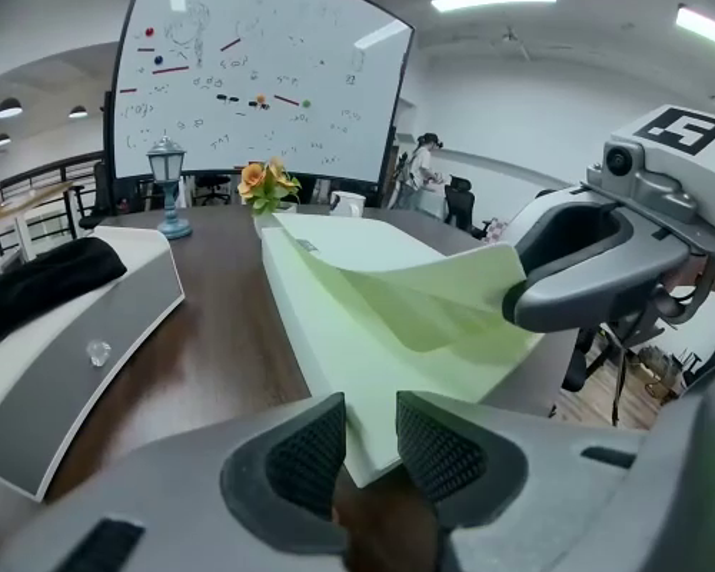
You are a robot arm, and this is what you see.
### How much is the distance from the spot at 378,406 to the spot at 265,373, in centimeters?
10.4 centimeters.

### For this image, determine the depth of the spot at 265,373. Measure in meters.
0.169 meters.

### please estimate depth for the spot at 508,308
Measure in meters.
0.083 meters.

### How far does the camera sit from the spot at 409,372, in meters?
0.134 meters.

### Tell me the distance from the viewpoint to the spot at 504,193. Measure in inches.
99.3 inches.

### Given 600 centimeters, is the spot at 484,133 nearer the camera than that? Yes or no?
Yes.

